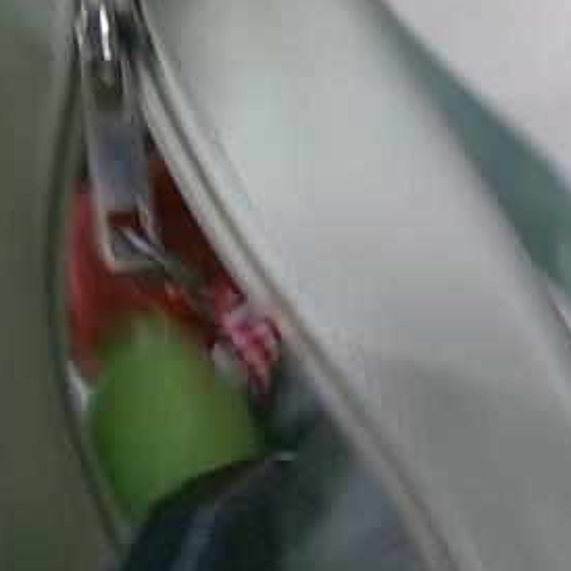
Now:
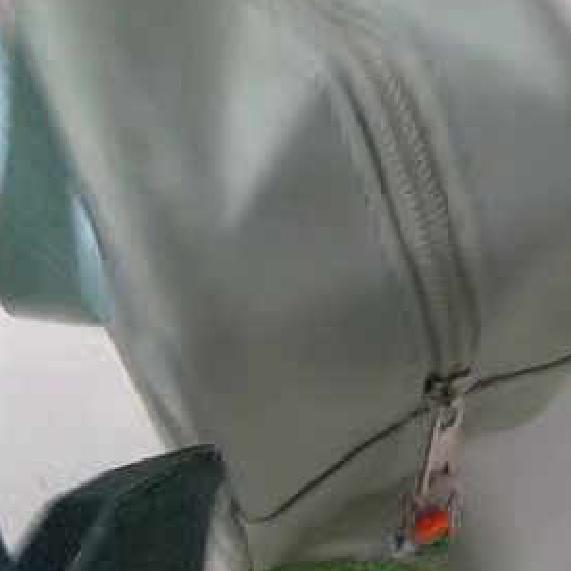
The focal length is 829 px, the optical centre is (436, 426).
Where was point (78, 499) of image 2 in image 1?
on the gripper
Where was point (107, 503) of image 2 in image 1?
on the gripper
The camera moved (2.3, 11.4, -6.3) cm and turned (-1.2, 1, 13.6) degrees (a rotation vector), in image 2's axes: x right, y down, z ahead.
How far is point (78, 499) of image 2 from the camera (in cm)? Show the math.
Match in image 1: it moves with the camera, so can't triangulate
Depth by eye: about 7.8 cm
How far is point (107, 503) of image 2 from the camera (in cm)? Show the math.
Match in image 1: it moves with the camera, so can't triangulate
Depth by eye: about 7.5 cm
